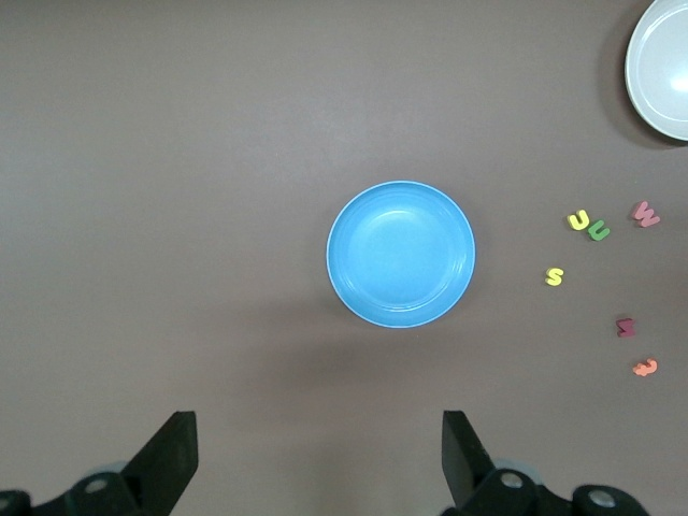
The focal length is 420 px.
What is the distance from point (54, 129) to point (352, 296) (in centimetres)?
46.0

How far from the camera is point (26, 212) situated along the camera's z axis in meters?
0.573

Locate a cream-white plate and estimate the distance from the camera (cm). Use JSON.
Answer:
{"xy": [667, 66], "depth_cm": 52.7}

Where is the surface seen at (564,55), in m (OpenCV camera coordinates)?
(0.283, -0.270, 0.537)

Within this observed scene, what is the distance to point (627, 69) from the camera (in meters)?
0.519

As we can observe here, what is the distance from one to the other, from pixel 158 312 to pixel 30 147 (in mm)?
280

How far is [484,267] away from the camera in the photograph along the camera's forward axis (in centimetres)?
57.9

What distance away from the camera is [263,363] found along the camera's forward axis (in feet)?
1.971

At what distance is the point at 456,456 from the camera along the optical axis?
130 millimetres

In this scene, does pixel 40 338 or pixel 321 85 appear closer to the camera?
pixel 321 85

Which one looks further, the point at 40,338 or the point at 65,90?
the point at 40,338

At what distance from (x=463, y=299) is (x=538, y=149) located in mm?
225

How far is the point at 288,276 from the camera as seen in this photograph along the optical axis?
583mm

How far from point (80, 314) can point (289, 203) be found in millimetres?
343

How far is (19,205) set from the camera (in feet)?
1.874

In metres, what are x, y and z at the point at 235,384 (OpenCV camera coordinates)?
(-0.162, 0.177, 0.606)

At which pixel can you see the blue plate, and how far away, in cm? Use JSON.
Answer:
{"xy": [399, 254], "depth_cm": 57.2}

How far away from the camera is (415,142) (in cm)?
55.5
